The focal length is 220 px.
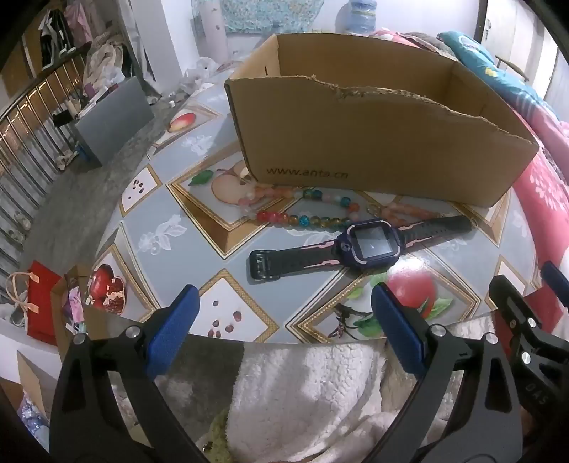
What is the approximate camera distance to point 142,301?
16.5 cm

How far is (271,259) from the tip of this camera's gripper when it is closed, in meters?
0.045

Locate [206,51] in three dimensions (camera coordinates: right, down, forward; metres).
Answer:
(-0.750, -1.662, 1.473)

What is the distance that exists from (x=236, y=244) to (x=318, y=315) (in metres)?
0.092

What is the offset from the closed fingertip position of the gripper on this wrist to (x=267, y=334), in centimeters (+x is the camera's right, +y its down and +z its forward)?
(-1.3, 4.8, 2.2)

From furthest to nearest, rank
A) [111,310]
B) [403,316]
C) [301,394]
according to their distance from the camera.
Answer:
[111,310], [301,394], [403,316]

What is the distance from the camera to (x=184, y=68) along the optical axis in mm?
1362

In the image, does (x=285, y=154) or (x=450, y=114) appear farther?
(x=285, y=154)

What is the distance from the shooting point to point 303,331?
153mm

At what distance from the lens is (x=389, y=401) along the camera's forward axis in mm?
116

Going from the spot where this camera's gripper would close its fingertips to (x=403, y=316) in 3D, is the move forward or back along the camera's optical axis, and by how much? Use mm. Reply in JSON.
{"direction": "back", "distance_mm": 54}

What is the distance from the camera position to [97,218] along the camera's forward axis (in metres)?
0.847

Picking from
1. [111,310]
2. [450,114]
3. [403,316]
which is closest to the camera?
[403,316]

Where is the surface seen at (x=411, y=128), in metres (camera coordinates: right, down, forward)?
(0.095, -0.074, 0.133)

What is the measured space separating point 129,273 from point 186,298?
0.456ft

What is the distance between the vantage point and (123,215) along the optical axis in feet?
0.716

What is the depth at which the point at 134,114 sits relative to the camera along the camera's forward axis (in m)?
1.132

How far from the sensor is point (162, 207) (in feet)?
0.717

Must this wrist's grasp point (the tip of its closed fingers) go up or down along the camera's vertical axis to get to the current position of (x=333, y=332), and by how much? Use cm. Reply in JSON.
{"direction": "down", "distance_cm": 4.6}

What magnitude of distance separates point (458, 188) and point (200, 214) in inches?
10.78

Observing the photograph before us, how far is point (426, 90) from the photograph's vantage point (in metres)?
0.269

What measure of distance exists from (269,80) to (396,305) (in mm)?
151

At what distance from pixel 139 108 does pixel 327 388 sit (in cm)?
177.9

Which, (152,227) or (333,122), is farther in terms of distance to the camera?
(152,227)

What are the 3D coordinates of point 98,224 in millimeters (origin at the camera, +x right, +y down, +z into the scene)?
(-977, -12, 826)

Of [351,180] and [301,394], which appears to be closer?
[301,394]

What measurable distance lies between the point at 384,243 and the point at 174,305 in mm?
155
